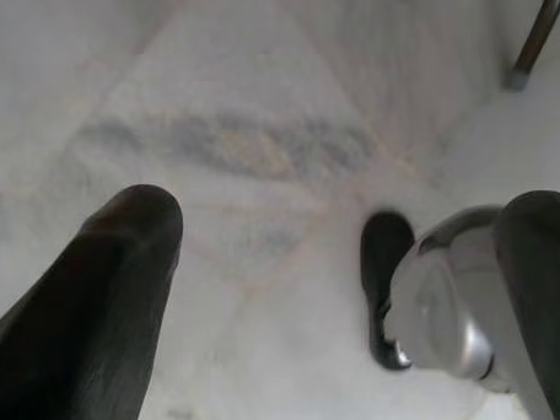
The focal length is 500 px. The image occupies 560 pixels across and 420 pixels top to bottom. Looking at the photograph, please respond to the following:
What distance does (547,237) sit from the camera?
8.4cm

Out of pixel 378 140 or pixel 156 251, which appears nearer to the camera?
pixel 156 251

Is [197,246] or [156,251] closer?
[156,251]

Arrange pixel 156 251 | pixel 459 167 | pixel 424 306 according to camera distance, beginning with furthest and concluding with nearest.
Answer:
pixel 459 167 > pixel 424 306 > pixel 156 251

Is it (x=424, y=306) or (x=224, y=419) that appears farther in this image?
(x=224, y=419)

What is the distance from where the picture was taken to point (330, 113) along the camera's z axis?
613 mm

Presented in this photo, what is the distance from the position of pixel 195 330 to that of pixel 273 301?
103 millimetres

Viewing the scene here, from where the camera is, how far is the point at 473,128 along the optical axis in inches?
23.61

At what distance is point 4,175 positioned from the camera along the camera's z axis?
651 mm

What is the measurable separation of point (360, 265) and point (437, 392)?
0.594ft

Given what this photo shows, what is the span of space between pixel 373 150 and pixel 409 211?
87 mm

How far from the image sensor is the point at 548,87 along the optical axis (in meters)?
0.594

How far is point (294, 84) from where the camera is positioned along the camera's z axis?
2.021ft

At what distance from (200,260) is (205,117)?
17.9 centimetres

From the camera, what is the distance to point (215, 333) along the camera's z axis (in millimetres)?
629

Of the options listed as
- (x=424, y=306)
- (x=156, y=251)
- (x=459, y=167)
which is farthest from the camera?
(x=459, y=167)

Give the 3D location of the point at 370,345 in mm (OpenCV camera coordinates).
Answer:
(107, 161, 596)

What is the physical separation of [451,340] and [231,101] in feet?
1.441

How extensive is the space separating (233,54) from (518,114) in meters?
0.360

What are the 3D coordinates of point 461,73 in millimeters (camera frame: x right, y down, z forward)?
(223, -169, 601)

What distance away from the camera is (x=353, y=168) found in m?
0.611

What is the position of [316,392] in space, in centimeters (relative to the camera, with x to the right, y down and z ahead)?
(4.5, 22.3, 61.9)

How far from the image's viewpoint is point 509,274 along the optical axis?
9.8 centimetres
